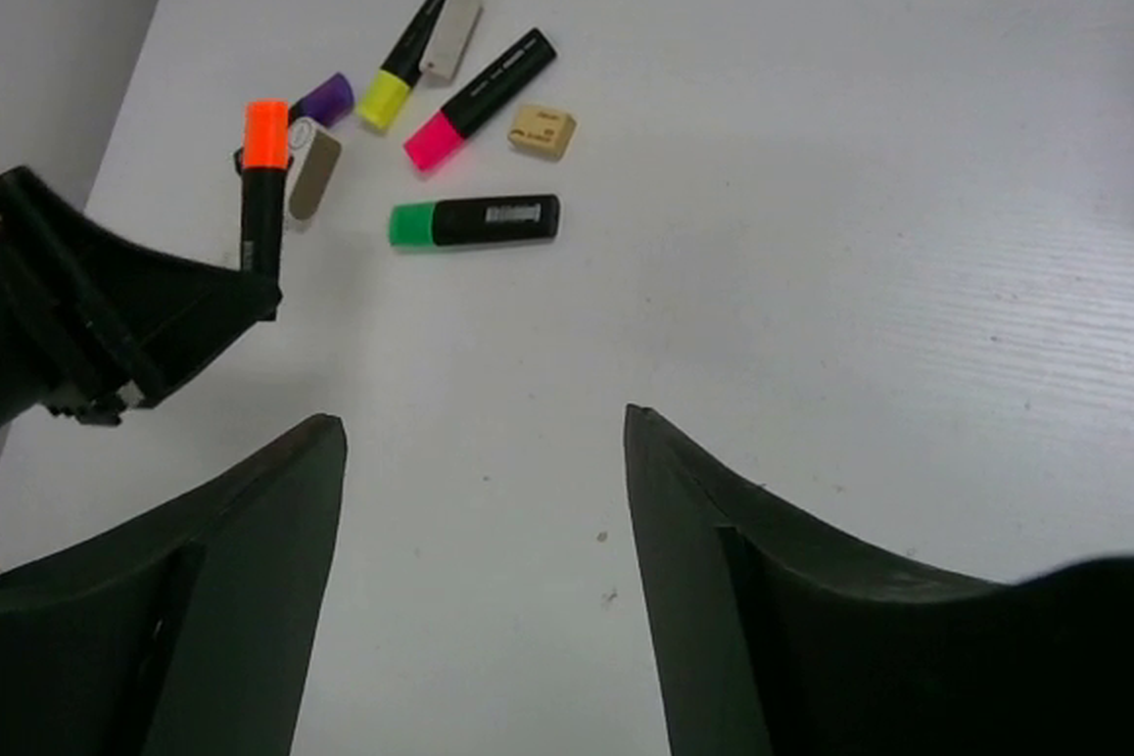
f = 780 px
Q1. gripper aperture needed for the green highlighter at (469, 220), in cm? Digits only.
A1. 2.7

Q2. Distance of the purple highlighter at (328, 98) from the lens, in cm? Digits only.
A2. 50.9

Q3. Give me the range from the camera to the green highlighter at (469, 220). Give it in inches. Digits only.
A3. 16.8

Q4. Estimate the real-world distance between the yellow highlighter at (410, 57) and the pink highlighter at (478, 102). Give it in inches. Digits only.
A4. 2.8

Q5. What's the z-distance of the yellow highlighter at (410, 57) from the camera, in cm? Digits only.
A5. 48.3

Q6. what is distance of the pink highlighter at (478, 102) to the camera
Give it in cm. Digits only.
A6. 44.6

